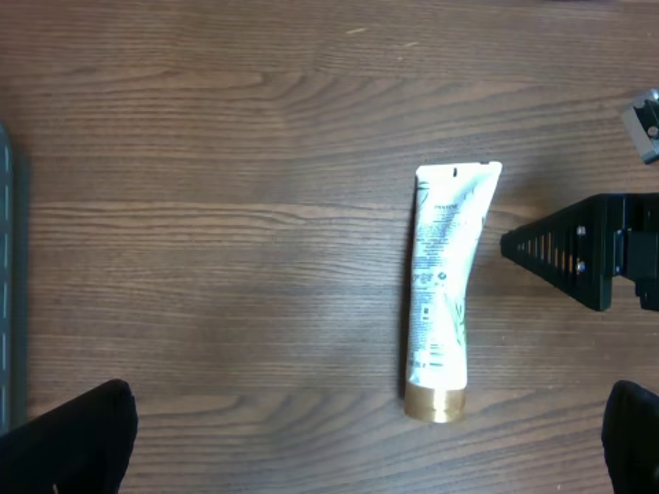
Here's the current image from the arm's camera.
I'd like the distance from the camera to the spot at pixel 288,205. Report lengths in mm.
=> 398 mm
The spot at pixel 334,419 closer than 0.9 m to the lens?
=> yes
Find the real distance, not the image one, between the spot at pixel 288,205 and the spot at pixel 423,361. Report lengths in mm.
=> 175 mm
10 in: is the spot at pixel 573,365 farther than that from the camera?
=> yes
